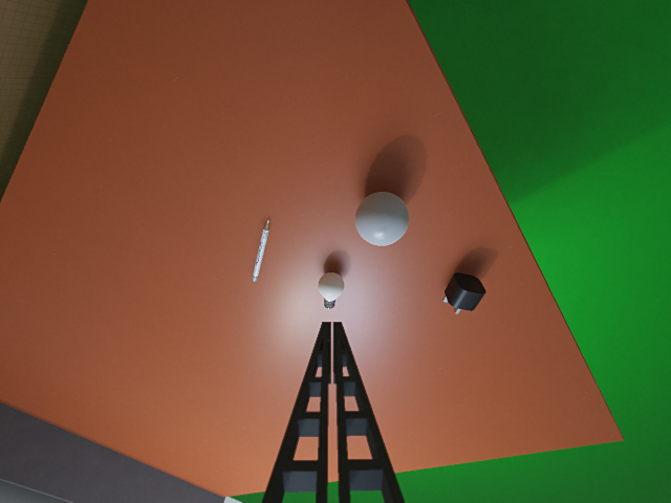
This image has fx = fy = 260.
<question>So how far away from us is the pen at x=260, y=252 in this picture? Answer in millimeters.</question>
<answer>357 millimeters</answer>
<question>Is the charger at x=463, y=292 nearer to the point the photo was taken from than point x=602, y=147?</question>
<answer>yep</answer>
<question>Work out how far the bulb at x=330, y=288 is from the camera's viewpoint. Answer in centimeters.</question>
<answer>34.4 centimeters</answer>
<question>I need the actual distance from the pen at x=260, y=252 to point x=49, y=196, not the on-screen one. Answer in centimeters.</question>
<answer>29.6 centimeters</answer>
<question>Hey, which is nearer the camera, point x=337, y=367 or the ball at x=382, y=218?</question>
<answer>point x=337, y=367</answer>
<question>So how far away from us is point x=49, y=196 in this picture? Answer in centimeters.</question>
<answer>35.3 centimeters</answer>
